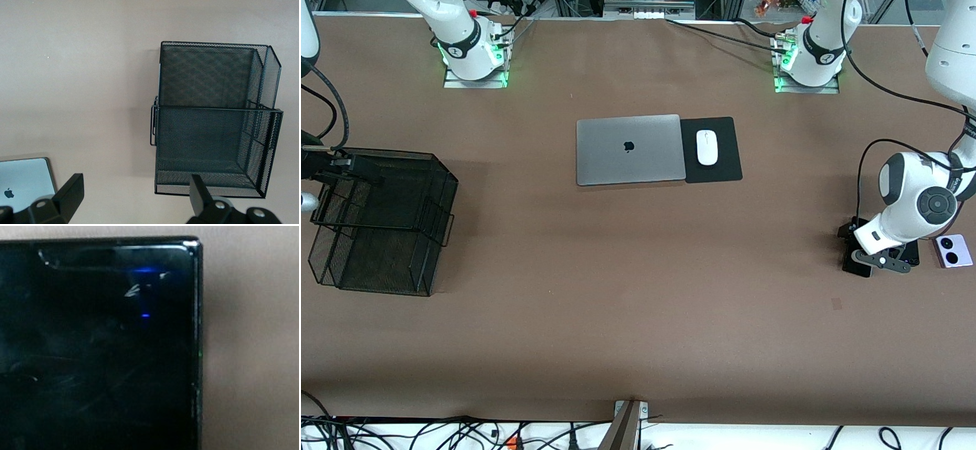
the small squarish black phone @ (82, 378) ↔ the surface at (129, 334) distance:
2 cm
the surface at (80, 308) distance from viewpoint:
12 cm
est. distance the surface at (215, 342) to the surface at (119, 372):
3 cm
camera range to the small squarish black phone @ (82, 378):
12 cm
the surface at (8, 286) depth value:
12 cm
